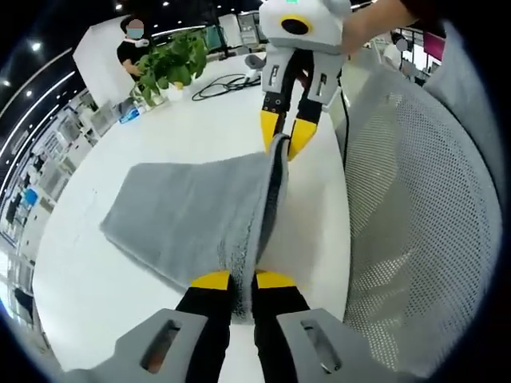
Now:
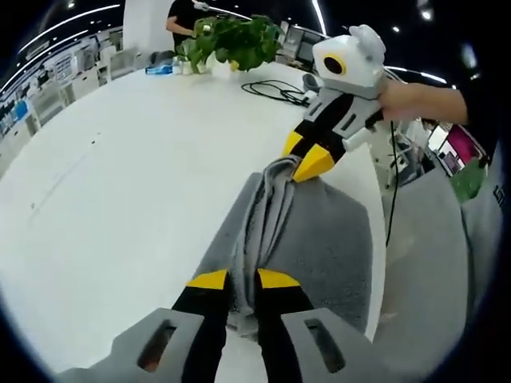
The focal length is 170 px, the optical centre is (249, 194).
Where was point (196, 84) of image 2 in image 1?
[160, 114]
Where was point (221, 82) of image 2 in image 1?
[178, 103]
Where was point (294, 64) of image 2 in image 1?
[257, 48]
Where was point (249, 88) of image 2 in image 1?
[198, 97]
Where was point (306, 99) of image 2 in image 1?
[248, 79]
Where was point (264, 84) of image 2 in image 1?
[210, 87]
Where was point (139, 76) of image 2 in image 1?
[117, 128]
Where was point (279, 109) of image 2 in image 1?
[221, 102]
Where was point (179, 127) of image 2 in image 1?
[145, 156]
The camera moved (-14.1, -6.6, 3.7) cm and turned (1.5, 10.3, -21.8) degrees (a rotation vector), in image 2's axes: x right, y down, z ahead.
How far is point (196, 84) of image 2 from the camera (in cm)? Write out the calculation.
Same point in image 1: (160, 114)
Lens distortion: too large to triangulate
Depth: about 46.3 cm
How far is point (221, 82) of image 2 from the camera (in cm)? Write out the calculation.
Same point in image 1: (178, 103)
Lens distortion: too large to triangulate
Depth: about 51.2 cm
